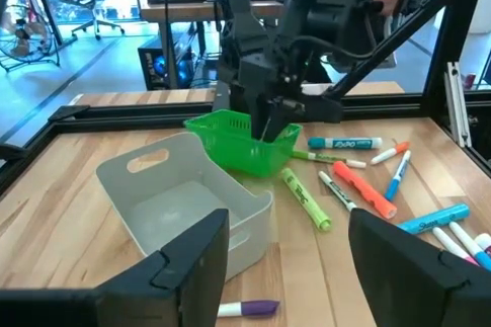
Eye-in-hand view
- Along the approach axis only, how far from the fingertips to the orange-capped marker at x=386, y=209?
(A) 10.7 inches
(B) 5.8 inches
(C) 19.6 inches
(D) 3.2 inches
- A
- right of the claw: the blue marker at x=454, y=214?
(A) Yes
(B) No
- A
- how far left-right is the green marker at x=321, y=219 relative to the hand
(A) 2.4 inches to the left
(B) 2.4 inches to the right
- B
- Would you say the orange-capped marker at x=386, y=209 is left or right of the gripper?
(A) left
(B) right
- B
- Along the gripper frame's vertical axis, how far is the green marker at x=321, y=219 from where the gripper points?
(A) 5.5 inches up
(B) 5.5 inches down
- B
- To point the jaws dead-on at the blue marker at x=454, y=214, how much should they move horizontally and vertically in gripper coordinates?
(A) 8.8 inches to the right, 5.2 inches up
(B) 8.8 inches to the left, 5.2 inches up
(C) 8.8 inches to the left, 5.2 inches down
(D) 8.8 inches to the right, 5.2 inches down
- D
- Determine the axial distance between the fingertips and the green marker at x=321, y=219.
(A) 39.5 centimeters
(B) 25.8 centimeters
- B
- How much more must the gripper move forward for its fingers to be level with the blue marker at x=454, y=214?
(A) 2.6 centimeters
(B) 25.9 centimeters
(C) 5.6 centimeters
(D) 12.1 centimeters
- B
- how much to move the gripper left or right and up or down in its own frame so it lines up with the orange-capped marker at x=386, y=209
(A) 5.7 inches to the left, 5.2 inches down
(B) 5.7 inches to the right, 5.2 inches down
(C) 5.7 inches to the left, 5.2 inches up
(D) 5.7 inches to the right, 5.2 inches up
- B
